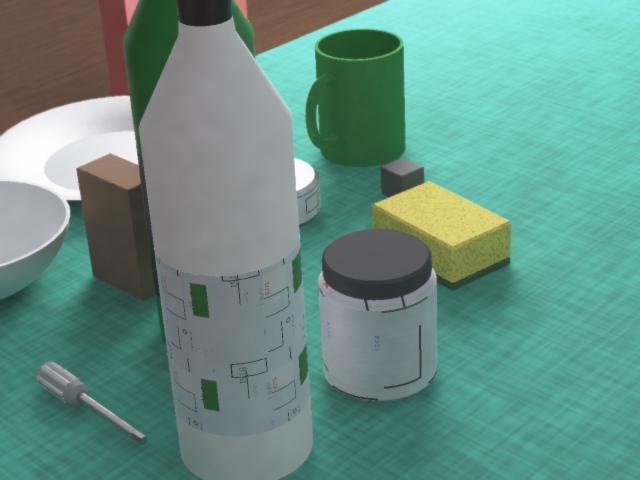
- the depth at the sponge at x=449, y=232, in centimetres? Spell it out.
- one hundred two centimetres
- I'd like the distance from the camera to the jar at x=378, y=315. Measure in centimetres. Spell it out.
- eighty-six centimetres
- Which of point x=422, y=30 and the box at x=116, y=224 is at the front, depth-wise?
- the box at x=116, y=224
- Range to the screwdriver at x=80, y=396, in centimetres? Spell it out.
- ninety centimetres
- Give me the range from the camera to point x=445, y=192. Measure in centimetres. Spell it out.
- one hundred eight centimetres
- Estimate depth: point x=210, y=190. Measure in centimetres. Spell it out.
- seventy-three centimetres
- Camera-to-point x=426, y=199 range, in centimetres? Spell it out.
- one hundred seven centimetres
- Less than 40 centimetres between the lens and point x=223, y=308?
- no
